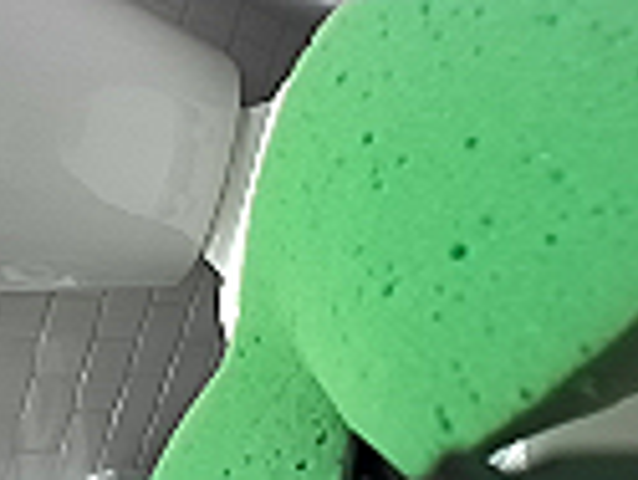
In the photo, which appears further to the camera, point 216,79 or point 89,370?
point 89,370

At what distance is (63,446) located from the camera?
2.752 feet

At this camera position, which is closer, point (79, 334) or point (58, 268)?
point (58, 268)

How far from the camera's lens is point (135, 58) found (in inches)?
18.85

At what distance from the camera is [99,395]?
83.5 cm

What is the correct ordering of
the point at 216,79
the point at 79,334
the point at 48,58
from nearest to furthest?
the point at 48,58
the point at 216,79
the point at 79,334

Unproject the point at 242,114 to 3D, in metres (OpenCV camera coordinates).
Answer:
(-0.097, -0.159, 0.569)

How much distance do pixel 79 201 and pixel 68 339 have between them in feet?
1.307

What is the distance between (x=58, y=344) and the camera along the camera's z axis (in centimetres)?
75.4

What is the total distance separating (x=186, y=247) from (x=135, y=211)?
8.6cm

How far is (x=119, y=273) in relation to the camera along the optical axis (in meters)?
0.555

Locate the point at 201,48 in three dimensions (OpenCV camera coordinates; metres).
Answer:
(-0.144, -0.235, 0.547)

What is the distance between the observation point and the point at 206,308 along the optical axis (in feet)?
2.899

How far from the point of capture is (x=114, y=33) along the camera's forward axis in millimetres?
468

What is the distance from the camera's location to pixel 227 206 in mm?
575

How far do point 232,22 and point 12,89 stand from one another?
0.353m

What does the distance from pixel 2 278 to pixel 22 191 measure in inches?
4.46

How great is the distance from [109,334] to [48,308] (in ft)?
0.375

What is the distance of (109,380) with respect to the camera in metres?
0.833

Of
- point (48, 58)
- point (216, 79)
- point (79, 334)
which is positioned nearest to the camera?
point (48, 58)

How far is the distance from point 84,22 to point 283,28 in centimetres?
34.0

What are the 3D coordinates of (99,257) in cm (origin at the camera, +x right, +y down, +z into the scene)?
(-25.8, 2.1, 52.1)

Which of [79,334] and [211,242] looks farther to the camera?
[79,334]
